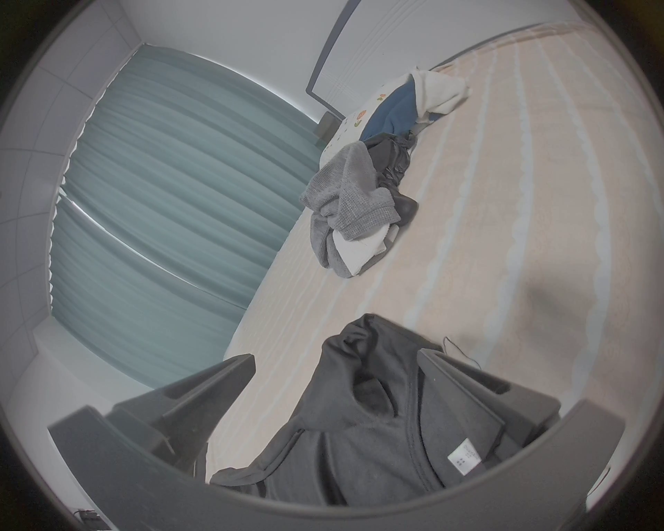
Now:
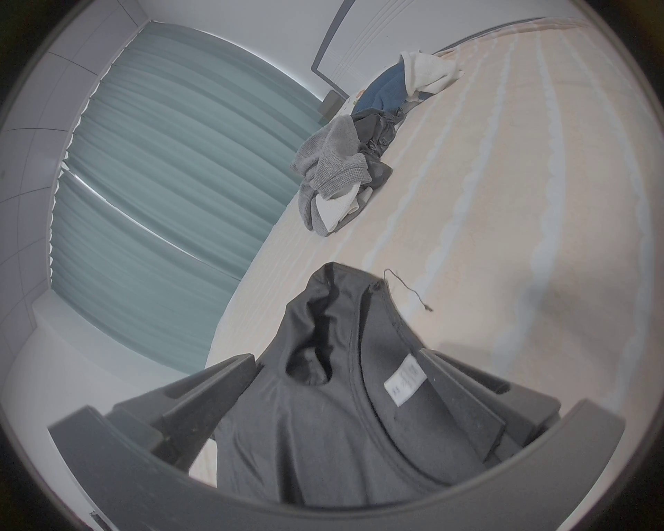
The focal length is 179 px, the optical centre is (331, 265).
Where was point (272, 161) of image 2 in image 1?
[271, 186]
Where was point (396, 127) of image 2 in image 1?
[410, 151]
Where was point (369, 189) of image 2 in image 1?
[396, 227]
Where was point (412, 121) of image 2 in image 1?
[427, 146]
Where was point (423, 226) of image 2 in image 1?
[474, 282]
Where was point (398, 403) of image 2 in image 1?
[463, 470]
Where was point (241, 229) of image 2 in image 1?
[244, 256]
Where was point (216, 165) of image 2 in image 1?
[215, 192]
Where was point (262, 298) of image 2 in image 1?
[276, 339]
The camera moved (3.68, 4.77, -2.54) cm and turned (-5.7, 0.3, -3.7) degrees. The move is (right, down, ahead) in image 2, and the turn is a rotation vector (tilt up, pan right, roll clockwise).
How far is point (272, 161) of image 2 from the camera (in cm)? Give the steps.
Match in image 1: (271, 186)
Lens distortion: too large to triangulate
Depth by eye ≈ 127.9 cm
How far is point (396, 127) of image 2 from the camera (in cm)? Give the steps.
Match in image 1: (410, 151)
Lens distortion: too large to triangulate
Depth by eye ≈ 32.9 cm
